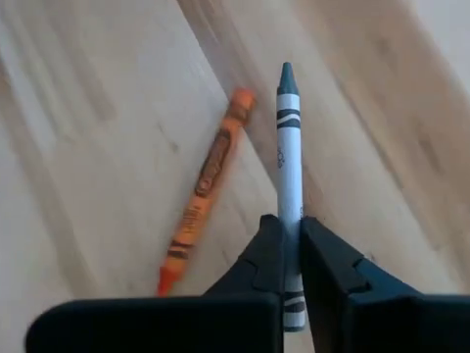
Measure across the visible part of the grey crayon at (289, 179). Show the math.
Real size ≈ 9.2 cm
Opposite edges: (286, 63), (294, 331)
Size in the image = √((294 − 286)² + (331 − 63)²) = 268 px
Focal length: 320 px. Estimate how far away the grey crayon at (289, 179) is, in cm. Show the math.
Depth = focal length × real size / size in the image = 320 × 9.2 / 268 = 11.0 cm
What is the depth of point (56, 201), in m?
0.14
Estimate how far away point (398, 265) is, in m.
0.12
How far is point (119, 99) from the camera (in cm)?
13.9
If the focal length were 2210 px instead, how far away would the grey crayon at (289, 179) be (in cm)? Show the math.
Depth = focal length × real size / size in the image = 2210 × 9.2 / 268 = 75.9 cm
